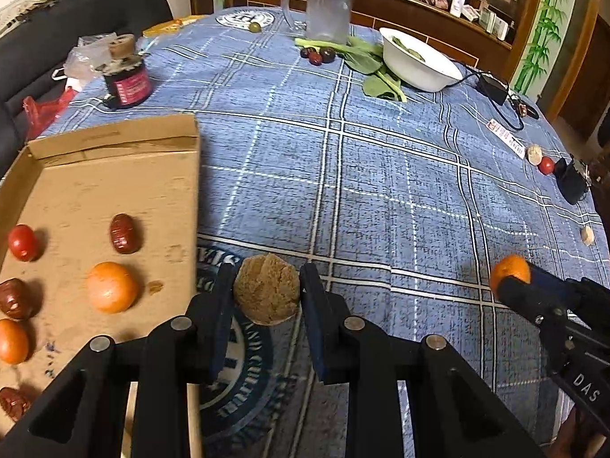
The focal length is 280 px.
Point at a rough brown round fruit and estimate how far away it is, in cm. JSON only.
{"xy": [266, 295], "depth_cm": 10.3}
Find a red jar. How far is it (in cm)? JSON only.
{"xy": [127, 84], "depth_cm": 28.2}
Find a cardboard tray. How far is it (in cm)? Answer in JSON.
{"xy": [111, 185], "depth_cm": 22.2}
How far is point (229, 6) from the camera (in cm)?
108.1
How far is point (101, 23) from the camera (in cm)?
80.6
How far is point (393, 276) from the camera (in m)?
0.184
